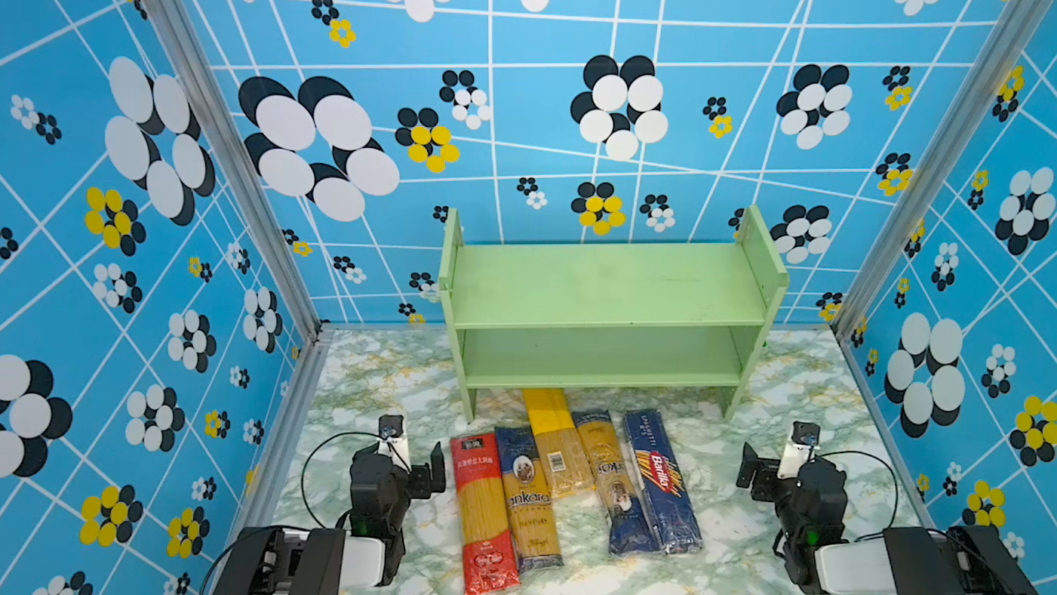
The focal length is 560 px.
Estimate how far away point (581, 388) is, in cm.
111.4
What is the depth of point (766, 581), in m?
0.875
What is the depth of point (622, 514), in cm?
90.9
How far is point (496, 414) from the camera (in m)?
1.082
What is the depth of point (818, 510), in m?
0.710
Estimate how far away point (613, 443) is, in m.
1.020
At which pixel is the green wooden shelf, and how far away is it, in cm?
(643, 316), 85.9 cm
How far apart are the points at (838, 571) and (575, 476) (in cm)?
42.5
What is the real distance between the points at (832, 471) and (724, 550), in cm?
24.7
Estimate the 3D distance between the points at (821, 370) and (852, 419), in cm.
12.5
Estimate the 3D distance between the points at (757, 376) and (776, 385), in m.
0.040
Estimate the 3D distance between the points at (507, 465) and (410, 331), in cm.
43.0
